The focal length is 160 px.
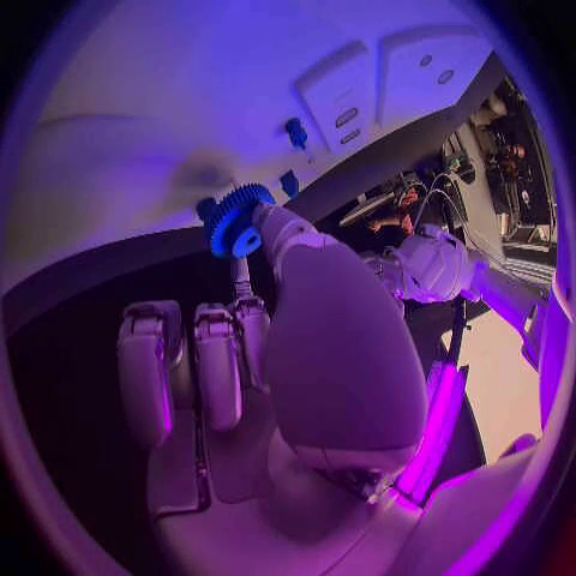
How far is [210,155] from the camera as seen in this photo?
3.82 inches

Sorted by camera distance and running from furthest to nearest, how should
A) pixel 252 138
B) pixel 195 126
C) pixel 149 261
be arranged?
pixel 149 261 > pixel 252 138 > pixel 195 126

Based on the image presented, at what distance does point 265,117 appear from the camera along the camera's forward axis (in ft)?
0.291

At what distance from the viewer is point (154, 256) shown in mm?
189

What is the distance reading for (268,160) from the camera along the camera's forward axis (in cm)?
13.9

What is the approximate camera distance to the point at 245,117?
0.081 m

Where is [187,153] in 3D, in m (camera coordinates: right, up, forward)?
(-0.063, 0.072, 0.082)

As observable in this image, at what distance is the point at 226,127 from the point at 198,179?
0.152 ft

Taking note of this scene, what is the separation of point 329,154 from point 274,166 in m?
0.078

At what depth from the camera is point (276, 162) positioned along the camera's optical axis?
15.0 centimetres

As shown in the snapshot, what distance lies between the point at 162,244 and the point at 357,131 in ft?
0.854

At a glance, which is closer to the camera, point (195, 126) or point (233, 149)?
point (195, 126)

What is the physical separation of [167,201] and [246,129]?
0.264 feet

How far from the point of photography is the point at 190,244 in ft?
0.766

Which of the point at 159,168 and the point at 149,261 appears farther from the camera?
the point at 149,261

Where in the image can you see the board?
(157, 108)

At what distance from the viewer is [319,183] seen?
258 mm

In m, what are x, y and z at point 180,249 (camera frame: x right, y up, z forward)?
(-0.166, 0.050, 0.228)
